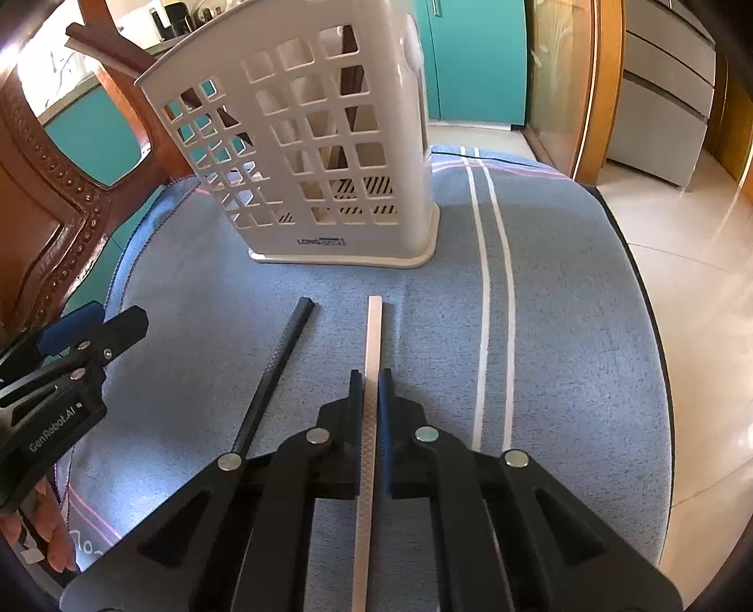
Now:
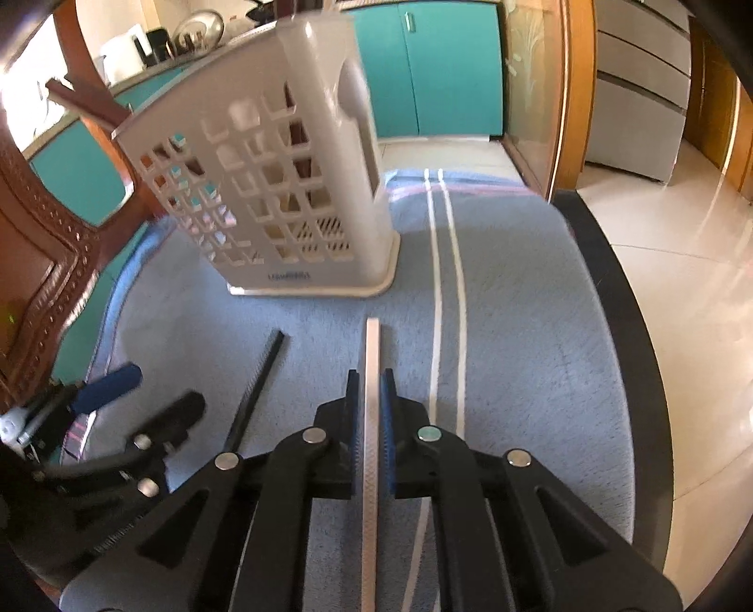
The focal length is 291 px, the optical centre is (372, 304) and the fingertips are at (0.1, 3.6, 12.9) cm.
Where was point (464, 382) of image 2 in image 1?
[513, 363]
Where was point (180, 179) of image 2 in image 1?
[209, 130]
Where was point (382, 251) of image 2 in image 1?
[426, 220]
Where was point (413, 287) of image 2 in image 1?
[456, 261]
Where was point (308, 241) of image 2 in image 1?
[350, 202]
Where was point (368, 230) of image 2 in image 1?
[417, 195]
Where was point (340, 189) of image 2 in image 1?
[395, 147]
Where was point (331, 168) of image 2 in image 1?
[388, 122]
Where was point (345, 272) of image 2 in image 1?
[386, 239]
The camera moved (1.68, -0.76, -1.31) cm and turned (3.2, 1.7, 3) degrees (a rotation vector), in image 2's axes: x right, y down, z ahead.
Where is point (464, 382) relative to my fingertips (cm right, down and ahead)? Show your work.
In image 1: (513, 363)
Lens distortion: too large to triangulate
Depth by eye ≈ 12.8 cm
Right of the camera ≈ 4.3 cm
Down from the camera ≈ 3.7 cm
Offset = (right, down, depth) − fingertips = (4.3, 3.7, 12.8) − (0.1, 3.6, 12.9) = (4.2, 0.1, -0.1) cm
Would the fingertips close on that exact spot? maybe
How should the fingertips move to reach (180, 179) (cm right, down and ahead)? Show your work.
In image 1: (209, 130)
Lens distortion: too large to triangulate
Depth by eye ≈ 12.3 cm
Right of the camera ≈ -10.6 cm
Down from the camera ≈ -6.9 cm
Offset = (right, down, depth) − fingertips = (-10.6, -6.9, 12.3) − (0.1, 3.6, 12.9) = (-10.7, -10.5, -0.6) cm
Would the fingertips close on that exact spot? no
